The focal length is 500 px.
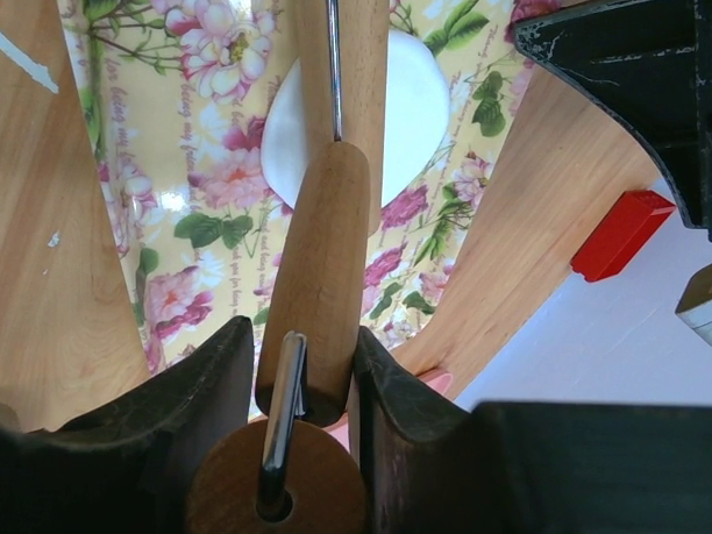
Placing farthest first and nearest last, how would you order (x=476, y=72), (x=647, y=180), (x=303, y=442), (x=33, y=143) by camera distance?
(x=647, y=180) → (x=476, y=72) → (x=33, y=143) → (x=303, y=442)

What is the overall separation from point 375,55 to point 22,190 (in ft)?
0.429

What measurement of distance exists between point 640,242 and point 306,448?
22.37 inches

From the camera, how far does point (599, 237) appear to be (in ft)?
1.792

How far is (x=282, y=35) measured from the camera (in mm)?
178

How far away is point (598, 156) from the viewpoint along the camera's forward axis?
42.4 cm

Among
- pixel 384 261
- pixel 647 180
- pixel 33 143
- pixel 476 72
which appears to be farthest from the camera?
pixel 647 180

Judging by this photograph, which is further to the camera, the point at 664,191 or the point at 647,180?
the point at 664,191

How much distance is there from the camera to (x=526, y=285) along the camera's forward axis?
0.541 metres

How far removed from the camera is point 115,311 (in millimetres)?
222

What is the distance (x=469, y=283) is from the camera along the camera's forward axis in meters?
0.446

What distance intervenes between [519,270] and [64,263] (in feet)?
1.354

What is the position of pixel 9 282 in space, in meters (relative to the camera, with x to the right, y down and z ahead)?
(-0.132, 0.006, 0.180)

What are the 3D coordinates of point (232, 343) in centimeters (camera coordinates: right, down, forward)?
(-3.0, 1.8, 11.7)

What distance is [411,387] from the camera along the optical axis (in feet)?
0.316

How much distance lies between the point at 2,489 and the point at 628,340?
2.133 ft

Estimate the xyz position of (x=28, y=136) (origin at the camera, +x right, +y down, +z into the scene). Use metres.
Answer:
(-0.105, -0.042, 0.151)

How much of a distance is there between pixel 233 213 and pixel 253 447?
15.0 cm

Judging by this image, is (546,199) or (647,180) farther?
(647,180)

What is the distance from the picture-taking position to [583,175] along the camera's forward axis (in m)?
0.430

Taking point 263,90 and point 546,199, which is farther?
point 546,199

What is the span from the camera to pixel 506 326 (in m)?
0.603
